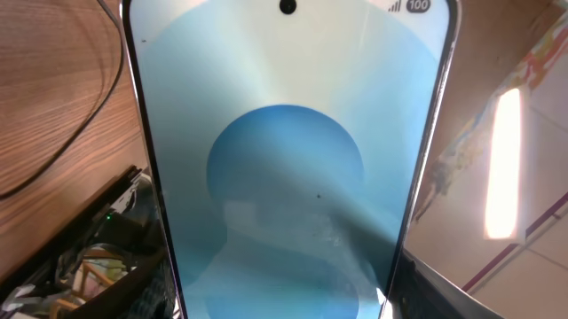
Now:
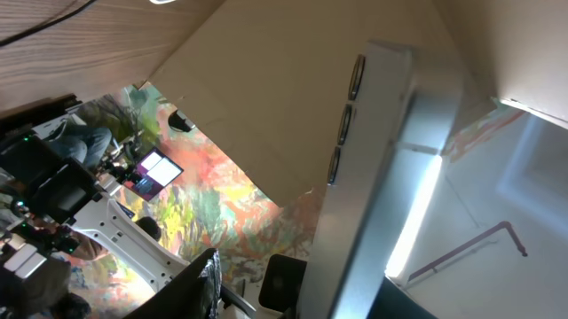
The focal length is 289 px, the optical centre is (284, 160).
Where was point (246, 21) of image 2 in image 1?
hidden
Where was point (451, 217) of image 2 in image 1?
[555, 151]
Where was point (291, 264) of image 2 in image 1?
hidden
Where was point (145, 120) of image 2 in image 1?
hidden
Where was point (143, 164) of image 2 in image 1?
hidden
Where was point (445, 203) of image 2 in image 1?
[542, 138]
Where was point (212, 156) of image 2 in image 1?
hidden
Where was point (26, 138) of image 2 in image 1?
[108, 217]
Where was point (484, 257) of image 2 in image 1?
out of view
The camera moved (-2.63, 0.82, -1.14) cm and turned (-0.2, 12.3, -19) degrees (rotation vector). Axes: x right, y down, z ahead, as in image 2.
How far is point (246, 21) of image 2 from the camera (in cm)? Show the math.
Same point in image 1: hidden, so can't triangulate
Depth ≈ 80.8 cm
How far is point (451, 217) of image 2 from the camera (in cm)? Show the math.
Same point in image 1: (555, 151)
Lens distortion: small
With the camera's turn undone = (555, 151) rotated by (0.2, -12.3, 19) degrees = (448, 218)
Disparity in x = 448 − 451 = -3 px, too small to triangulate
Depth ≈ 290.8 cm
